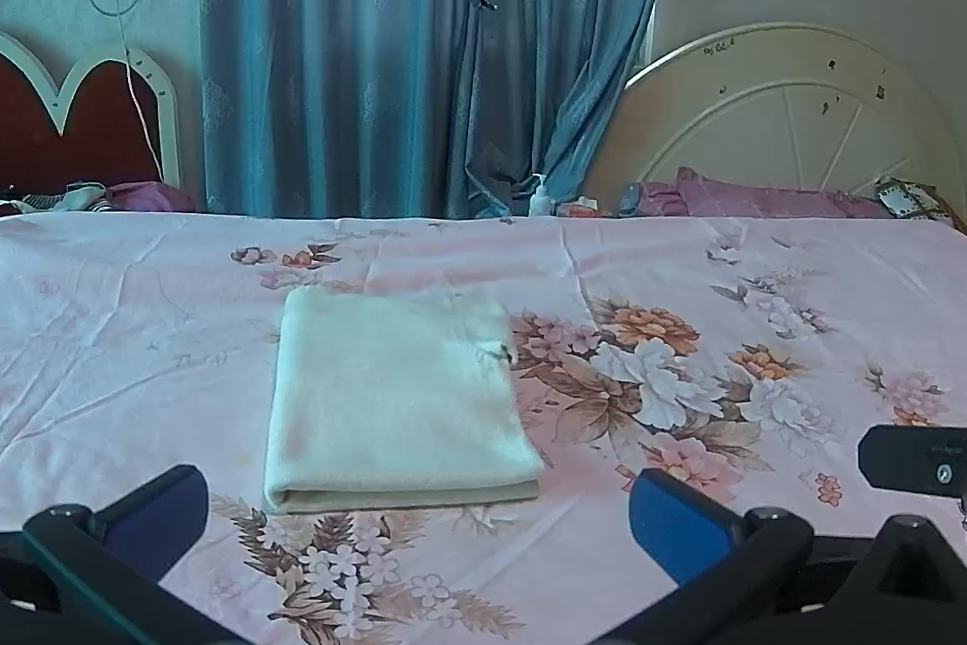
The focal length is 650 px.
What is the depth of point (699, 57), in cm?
181.1
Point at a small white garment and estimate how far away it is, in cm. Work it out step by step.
Location: (391, 394)
Opposite edges: (274, 397), (517, 412)
Apparent size = sqrt((517 - 274)^2 + (412 - 397)^2) = 243 px
True size: about 18.0 cm
Distance from the camera = focal length * true size / apparent size = 650 * 18.0 / 243 = 48.1 cm
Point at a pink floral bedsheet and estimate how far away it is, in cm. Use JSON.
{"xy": [37, 361], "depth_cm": 53.0}
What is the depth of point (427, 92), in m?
1.767
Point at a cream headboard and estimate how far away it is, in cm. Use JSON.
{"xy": [774, 102], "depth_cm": 187.5}
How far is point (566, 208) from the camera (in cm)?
188.4
